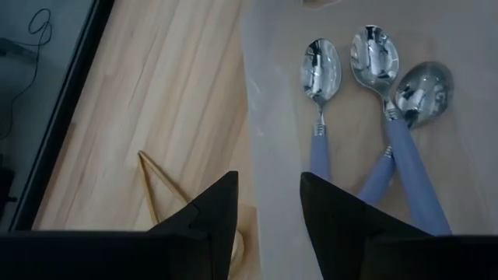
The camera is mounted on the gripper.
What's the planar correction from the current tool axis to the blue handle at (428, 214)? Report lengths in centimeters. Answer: right by 9.4 and down by 3.5
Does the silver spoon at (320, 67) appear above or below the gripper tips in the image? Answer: above
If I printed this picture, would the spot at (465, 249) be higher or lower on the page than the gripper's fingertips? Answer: lower
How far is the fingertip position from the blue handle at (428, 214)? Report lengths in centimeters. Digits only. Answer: 10.4
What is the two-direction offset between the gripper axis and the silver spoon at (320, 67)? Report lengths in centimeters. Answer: right by 4.7 and up by 4.3
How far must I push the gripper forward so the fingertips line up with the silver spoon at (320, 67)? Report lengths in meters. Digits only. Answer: 0.118
